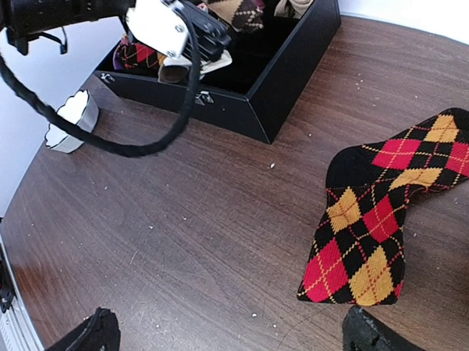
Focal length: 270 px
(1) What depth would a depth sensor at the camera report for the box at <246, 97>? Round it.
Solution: Approx. 9 in
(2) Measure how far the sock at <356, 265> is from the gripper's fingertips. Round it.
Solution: Approx. 5 in
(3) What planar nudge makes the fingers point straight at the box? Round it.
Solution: 1 in to the right / 3 in up
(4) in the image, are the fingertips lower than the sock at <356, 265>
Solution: Yes
